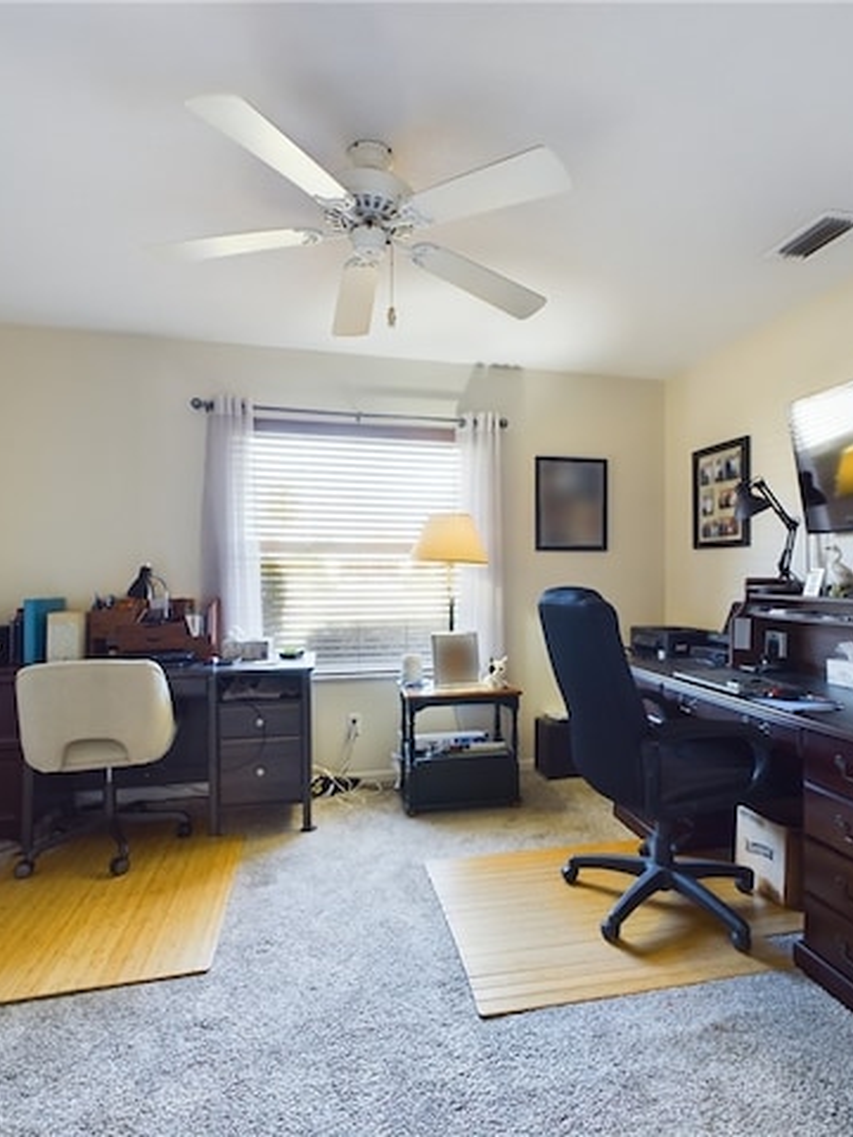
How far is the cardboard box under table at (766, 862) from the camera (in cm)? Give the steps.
Opposite edges: (738, 808), (798, 907)
True span: about 42.9 cm
Span in the image = sqrt((798 - 738)^2 + (907 - 808)^2) = 116 px
Focal length: about 640 px
Distance = focal length * true span / span in the image = 640 * 42.9 / 116 = 236.7 cm
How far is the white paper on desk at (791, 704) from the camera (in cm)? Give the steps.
Opposite edges: (760, 703), (837, 703)
True span: about 24.7 cm
Span in the image = 837 - 760 = 77 px
Distance = focal length * true span / span in the image = 640 * 24.7 / 77 = 205.3 cm
